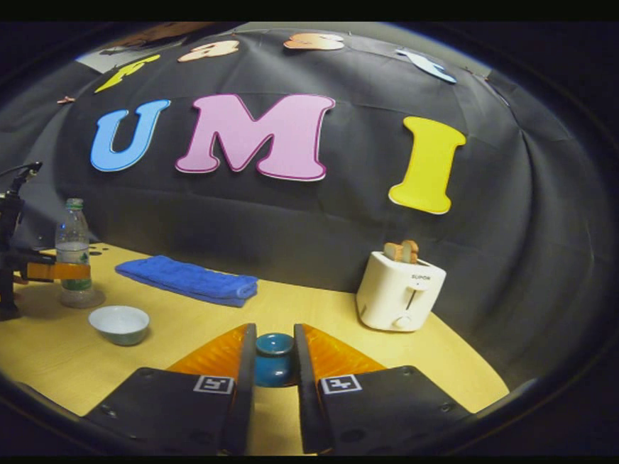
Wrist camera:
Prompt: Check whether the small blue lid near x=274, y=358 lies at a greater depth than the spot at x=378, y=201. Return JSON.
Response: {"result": false}

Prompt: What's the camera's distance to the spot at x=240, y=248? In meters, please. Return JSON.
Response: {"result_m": 0.562}

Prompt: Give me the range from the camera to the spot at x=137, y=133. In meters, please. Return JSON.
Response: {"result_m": 0.505}

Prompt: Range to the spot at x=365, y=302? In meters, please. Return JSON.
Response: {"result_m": 0.401}

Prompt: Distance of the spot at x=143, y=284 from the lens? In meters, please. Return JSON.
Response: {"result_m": 0.383}

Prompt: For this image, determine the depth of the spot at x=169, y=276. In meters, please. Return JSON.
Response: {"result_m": 0.435}

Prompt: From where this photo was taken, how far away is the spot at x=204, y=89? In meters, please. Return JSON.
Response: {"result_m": 0.519}

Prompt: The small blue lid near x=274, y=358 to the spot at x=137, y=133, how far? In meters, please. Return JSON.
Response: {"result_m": 0.795}

